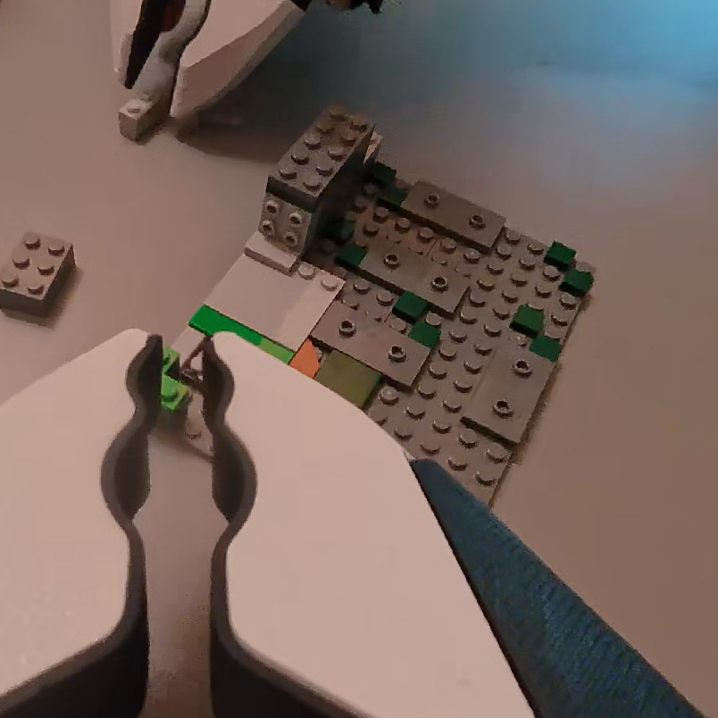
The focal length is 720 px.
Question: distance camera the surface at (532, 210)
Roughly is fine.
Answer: 28cm.

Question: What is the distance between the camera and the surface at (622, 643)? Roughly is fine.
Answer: 8cm.

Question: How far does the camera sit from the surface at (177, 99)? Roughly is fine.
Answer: 25cm.

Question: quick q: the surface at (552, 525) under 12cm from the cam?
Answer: Nope.

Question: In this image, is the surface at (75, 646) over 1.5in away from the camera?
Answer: Yep.

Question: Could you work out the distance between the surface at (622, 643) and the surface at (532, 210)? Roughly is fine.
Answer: 22cm.

